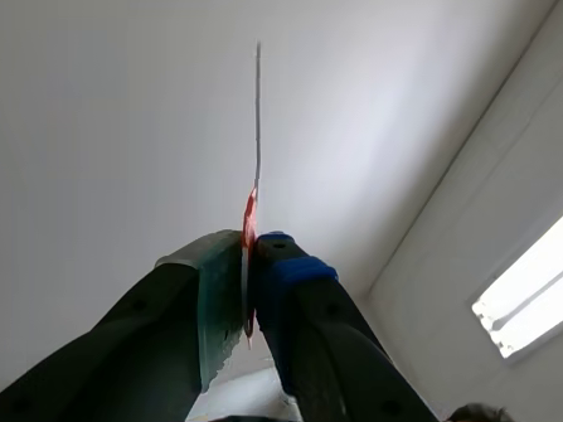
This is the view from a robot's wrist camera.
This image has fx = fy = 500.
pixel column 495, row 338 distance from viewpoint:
194 cm
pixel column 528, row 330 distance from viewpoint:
178 cm
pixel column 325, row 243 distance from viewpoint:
217 cm
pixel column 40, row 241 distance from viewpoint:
148 cm
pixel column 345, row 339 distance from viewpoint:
8 cm
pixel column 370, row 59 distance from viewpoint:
141 cm
